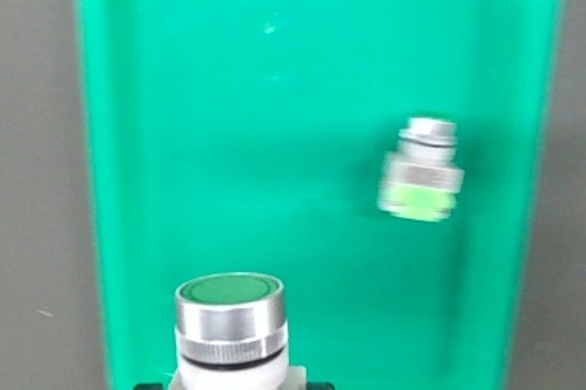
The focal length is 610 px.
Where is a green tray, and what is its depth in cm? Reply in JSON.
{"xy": [266, 41], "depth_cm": 36.2}
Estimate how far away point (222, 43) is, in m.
0.36
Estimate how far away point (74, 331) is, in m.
0.43
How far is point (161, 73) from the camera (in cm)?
36.9
